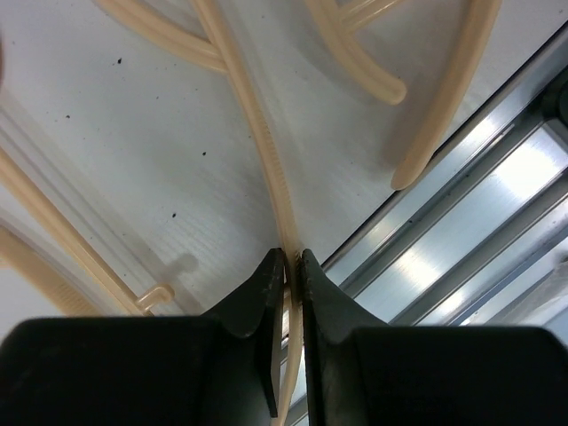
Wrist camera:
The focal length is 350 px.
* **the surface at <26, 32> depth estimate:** 13.6 cm
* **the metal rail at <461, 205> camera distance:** 14.4 cm
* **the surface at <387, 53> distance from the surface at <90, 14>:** 11.5 cm
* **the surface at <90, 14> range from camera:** 13.3 cm
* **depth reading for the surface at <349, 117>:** 13.7 cm
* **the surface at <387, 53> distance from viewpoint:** 13.0 cm
